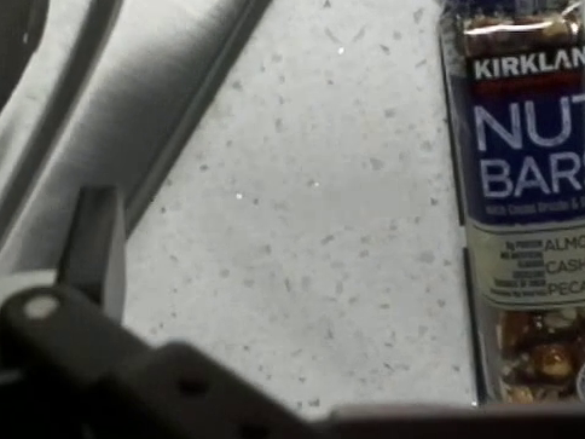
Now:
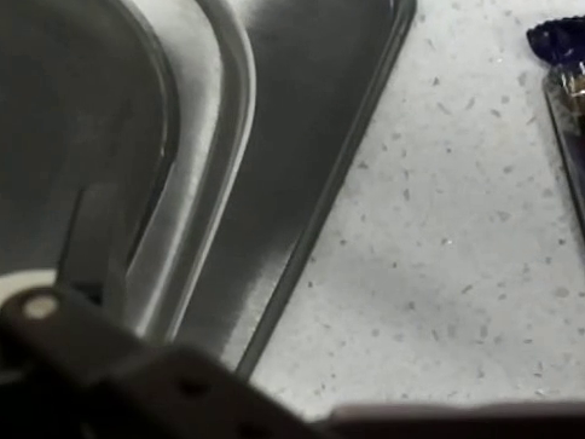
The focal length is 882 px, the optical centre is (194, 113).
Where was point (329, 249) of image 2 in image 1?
[188, 173]
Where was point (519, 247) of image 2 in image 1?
[388, 201]
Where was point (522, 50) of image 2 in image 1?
out of view
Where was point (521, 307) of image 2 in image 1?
[381, 268]
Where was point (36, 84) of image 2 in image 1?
out of view
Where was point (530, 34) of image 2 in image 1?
out of view
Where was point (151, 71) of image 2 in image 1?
out of view
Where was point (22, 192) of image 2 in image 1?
out of view
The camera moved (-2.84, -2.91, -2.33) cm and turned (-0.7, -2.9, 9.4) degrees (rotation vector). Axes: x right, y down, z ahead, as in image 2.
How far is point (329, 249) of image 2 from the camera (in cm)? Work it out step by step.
Match in image 1: (188, 173)
Lens distortion: small
Corrected for the turn = (188, 173) rotated by (0.7, 2.9, -9.4) degrees = (241, 159)
Shift in y = 159 - 249 = -90 px
Pixels from centre = 159 - 113 = 46 px
Depth = (focal length * move down - pixels from centre * move ahead) / shift = (882 * (-2.91) - 46 * (-2.33)) / (-90) = (-2566.62 - (-107.18)) / (-90) = -2459.44 / (-90) = 27.3 cm
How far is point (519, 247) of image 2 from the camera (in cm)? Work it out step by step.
Match in image 1: (388, 201)
Lens distortion: small
Corrected for the turn = (388, 201) rotated by (0.7, 2.9, -9.4) degrees = (446, 154)
Shift in y = 154 - 247 = -93 px
Pixels from centre = 154 - 113 = 41 px
Depth = (focal length * move down - pixels from centre * move ahead) / shift = (882 * (-2.91) - 41 * (-2.33)) / (-93) = (-2566.62 - (-95.53)) / (-93) = -2471.09 / (-93) = 26.6 cm
